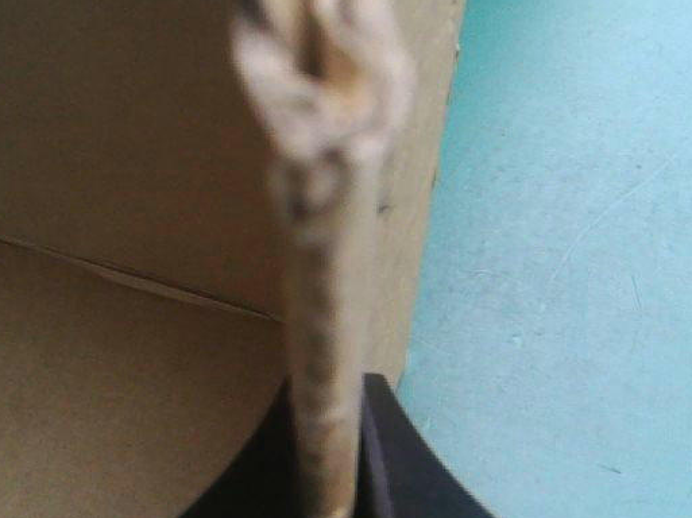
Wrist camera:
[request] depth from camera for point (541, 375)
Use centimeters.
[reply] 21.8 cm
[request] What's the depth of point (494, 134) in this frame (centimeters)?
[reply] 26.9 cm
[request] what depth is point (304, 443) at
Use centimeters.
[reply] 9.2 cm
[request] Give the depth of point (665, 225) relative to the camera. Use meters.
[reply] 0.244 m
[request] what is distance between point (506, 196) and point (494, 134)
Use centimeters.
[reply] 3.0 cm
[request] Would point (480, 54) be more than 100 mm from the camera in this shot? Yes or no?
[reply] Yes
